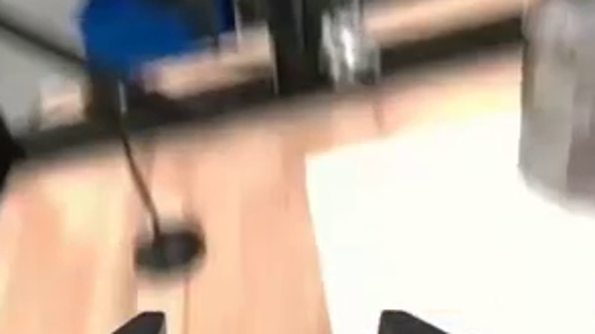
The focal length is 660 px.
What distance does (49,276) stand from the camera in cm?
59.4

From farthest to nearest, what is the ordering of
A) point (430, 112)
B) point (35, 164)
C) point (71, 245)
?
point (35, 164)
point (430, 112)
point (71, 245)

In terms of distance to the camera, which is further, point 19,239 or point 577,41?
point 19,239

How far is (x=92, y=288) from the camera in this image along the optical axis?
569mm

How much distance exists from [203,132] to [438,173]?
39.4 cm

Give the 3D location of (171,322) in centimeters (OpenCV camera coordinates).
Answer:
(-10.3, 12.7, 52.0)

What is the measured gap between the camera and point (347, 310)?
323 mm

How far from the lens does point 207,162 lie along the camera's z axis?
2.259 ft

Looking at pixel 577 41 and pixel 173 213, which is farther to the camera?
pixel 173 213

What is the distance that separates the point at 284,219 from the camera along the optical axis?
1.949 feet

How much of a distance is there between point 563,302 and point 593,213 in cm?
6.1

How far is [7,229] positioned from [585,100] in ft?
1.871

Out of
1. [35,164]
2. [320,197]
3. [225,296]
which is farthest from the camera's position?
[35,164]

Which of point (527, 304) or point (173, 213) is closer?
point (527, 304)

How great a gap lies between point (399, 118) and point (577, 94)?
0.369 metres

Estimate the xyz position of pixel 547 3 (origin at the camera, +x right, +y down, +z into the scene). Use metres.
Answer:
(0.115, -0.075, 0.332)

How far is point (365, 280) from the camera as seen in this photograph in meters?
0.337

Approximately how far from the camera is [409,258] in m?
0.344

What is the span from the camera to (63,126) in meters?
0.776

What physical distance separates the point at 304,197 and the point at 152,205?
0.155 m

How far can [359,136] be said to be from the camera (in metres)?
0.674

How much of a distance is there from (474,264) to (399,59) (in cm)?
45.2

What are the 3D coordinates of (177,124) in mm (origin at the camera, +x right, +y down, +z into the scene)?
(-139, -48, 750)
